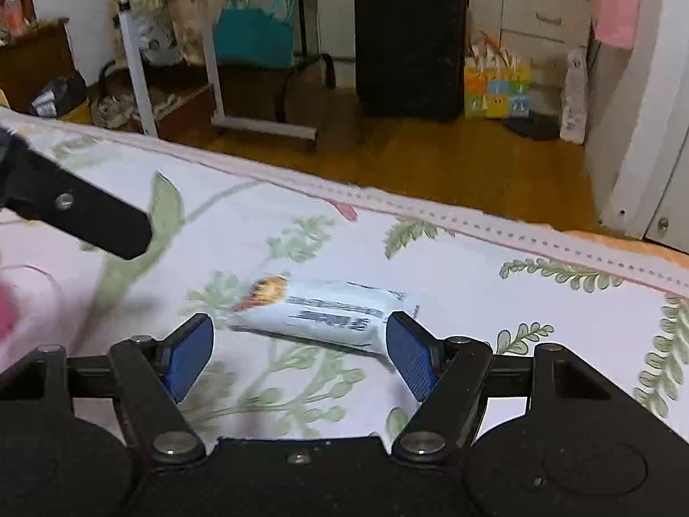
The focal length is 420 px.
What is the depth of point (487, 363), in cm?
8.2
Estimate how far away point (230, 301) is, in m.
0.267
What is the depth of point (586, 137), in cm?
117.6
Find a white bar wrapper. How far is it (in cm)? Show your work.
Location: (336, 313)
Edge pixels: (320, 341), (330, 282)
Size in pixels = sqrt((330 - 320)**2 + (341 - 282)**2) = 60 px
Physical size ~ 3.4 cm
Distance = focal length * physical size / size in pixels = 420 * 3.4 / 60 = 23.8 cm
